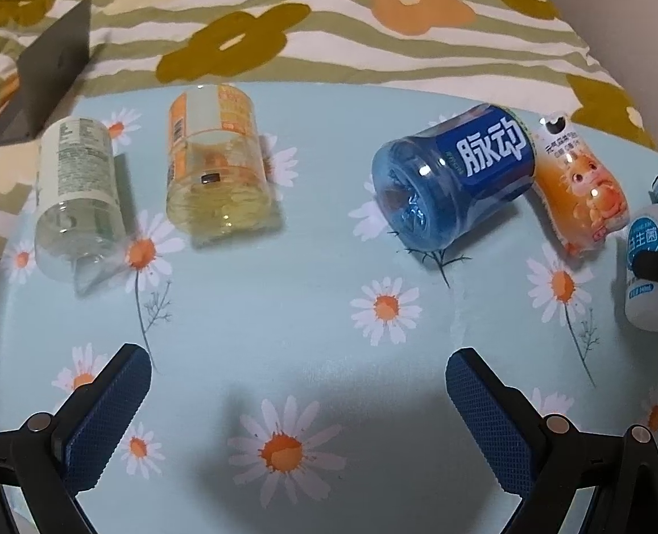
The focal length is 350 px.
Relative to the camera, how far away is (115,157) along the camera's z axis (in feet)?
0.780

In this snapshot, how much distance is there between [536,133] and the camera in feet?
0.611

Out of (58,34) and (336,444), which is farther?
(58,34)

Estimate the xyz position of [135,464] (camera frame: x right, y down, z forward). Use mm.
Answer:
(-113, 123, 164)

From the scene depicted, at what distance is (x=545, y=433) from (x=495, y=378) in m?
0.027

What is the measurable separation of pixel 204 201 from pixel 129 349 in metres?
0.098

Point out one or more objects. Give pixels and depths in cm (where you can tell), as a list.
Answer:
- orange cartoon cup (582, 191): 17.0 cm
- blue cup (456, 185): 16.0 cm
- dark slab (47, 83): 45.6 cm
- flowered blanket (303, 15): 52.2 cm
- yellow cup (218, 168): 16.4 cm
- clear green-labelled cup (78, 196)

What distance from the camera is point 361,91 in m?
0.258

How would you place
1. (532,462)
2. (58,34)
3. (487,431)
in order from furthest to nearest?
(58,34)
(487,431)
(532,462)

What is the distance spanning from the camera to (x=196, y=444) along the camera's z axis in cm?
17.2

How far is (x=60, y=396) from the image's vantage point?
0.572ft

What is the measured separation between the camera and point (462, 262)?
0.684 feet

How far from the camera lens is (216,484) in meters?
0.164

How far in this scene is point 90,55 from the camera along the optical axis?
58.4 centimetres

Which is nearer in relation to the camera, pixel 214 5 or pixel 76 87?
pixel 76 87

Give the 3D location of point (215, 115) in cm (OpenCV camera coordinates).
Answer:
(-6.3, -8.5, 17.7)

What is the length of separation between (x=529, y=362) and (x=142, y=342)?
0.240 meters

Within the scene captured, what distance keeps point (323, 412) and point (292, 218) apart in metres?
0.118
